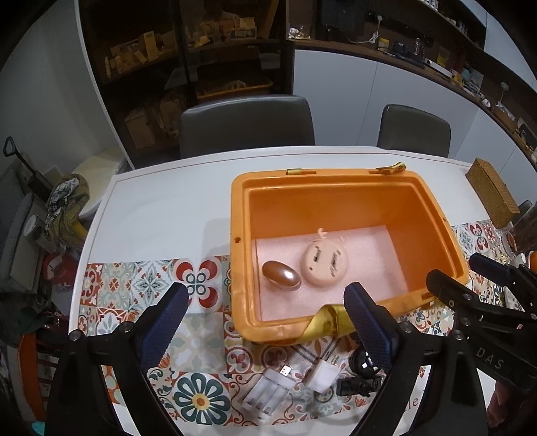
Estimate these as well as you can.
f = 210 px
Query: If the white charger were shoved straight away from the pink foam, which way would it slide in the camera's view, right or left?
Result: left
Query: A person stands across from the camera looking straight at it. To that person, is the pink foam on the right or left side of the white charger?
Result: left
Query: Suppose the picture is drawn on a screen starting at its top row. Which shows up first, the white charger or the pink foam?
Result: the pink foam
